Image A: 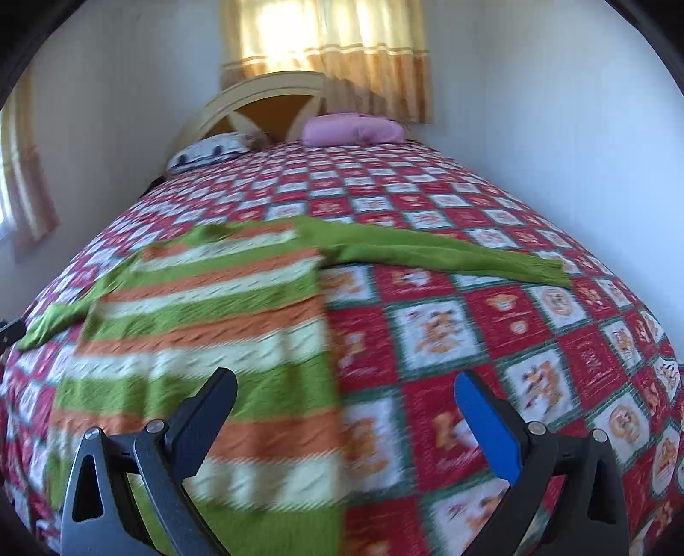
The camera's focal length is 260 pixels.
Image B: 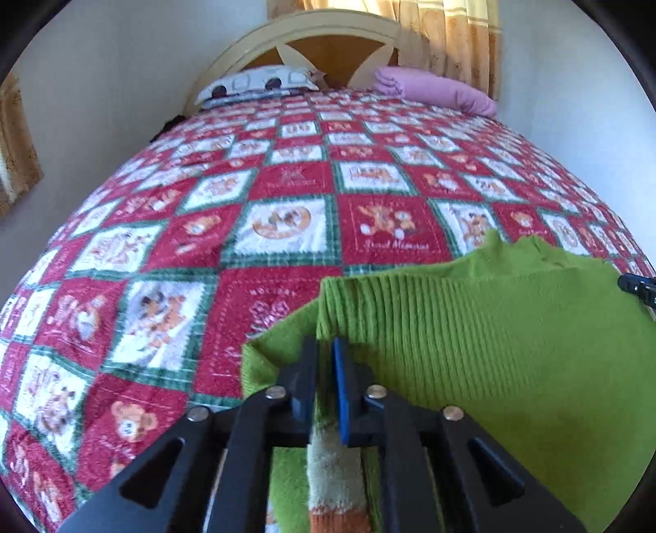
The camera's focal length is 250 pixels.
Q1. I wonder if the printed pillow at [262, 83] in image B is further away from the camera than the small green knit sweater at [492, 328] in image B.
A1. Yep

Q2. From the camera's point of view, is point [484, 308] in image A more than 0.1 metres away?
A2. Yep

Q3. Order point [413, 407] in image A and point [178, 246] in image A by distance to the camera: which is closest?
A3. It looks like point [413, 407] in image A is nearer.

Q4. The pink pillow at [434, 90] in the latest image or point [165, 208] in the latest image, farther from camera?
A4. The pink pillow at [434, 90] in the latest image lies farther out.

